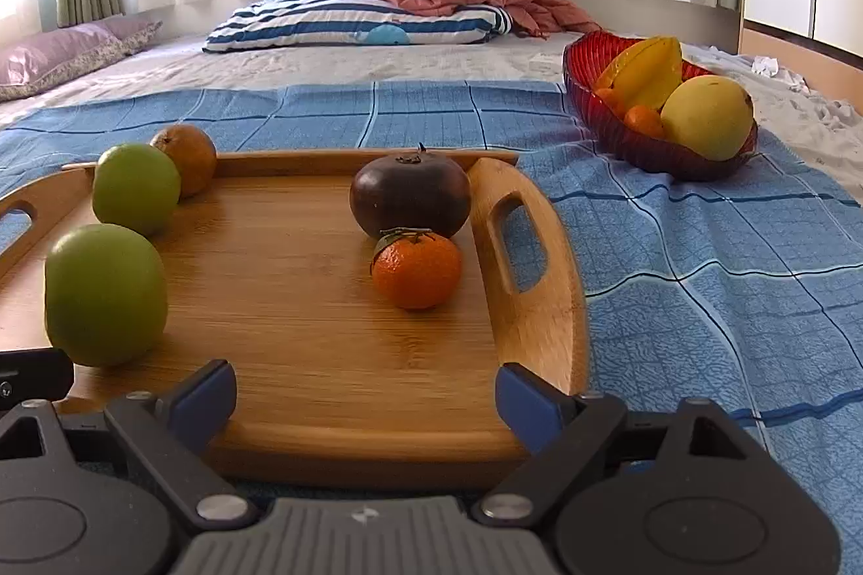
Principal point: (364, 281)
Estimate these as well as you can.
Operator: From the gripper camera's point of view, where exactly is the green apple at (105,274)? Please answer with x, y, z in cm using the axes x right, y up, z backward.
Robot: -10.5, -1.0, -17.7
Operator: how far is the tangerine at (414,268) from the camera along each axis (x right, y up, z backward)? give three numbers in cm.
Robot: 2.0, -0.8, -21.0
